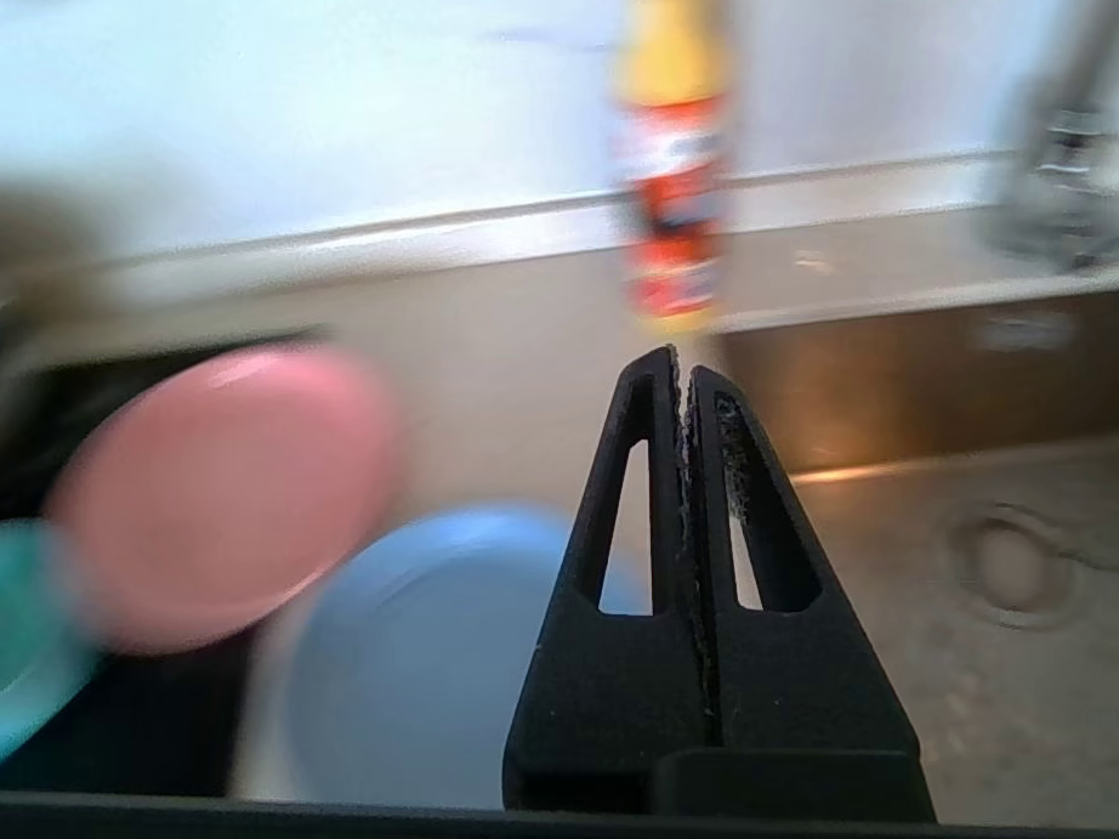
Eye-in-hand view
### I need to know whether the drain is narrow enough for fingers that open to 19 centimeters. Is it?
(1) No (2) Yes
2

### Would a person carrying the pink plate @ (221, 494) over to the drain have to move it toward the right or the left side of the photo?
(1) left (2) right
2

